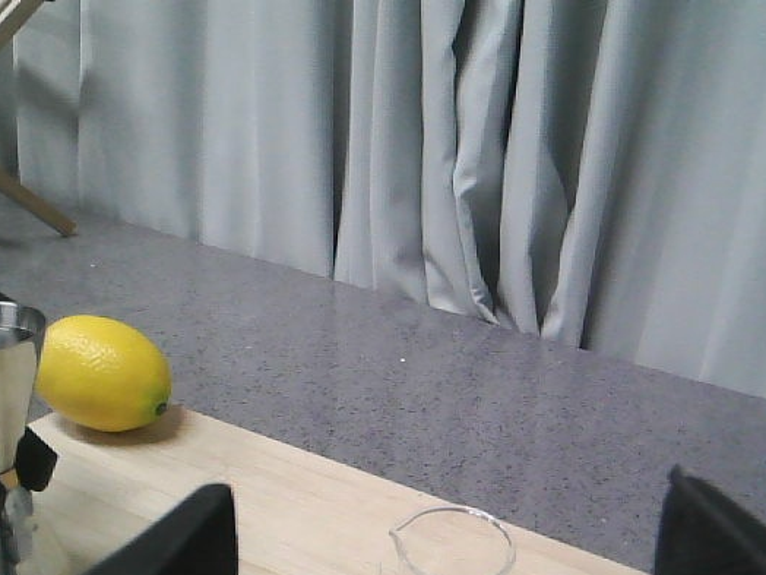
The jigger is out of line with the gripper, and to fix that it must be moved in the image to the right.
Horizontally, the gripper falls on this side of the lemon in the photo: right
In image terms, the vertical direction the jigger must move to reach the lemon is up.
